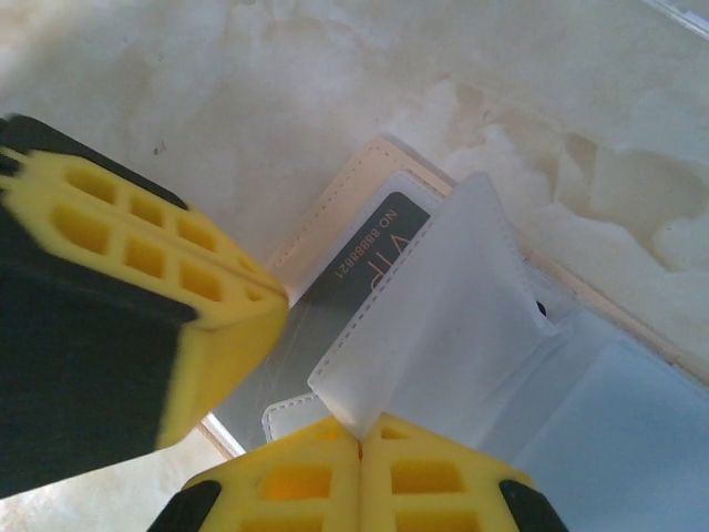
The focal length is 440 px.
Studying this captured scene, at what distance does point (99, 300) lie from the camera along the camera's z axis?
6.6 centimetres

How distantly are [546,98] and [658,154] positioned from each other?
34 mm

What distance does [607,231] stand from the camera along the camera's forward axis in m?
0.119

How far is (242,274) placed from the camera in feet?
0.342

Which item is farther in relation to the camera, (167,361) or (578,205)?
(578,205)

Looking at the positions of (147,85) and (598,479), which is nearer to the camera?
(598,479)

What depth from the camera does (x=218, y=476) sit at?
0.065 metres

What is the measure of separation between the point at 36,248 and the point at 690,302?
0.142m

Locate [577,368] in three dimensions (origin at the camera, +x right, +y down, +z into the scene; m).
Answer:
(0.057, 0.025, 0.111)

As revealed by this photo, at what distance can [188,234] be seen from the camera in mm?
107

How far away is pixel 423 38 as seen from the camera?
0.465 feet

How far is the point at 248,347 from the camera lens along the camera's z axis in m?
0.099

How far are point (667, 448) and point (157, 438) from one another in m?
0.117

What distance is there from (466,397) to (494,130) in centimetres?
7.9

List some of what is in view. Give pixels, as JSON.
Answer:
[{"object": "clear sleeve", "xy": [443, 311]}]

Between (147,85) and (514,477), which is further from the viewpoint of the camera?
(147,85)

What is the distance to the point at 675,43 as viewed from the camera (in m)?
0.122

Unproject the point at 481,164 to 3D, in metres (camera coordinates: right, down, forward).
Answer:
(0.038, -0.032, 0.130)
